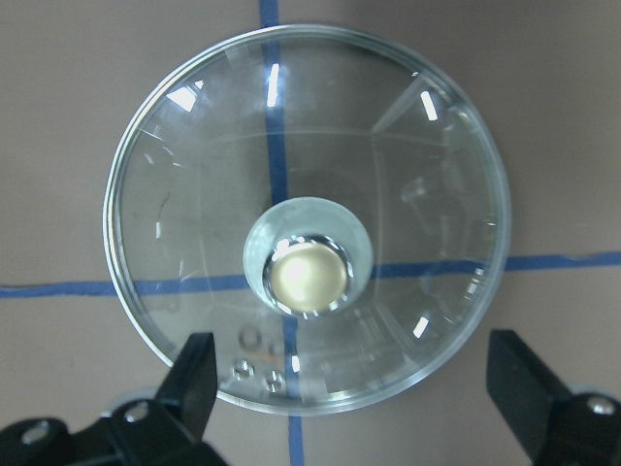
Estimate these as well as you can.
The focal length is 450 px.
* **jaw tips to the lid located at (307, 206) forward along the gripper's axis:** 8.3 centimeters
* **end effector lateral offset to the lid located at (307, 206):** left 1.9 centimeters
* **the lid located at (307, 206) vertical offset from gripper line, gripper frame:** up 3.5 centimeters
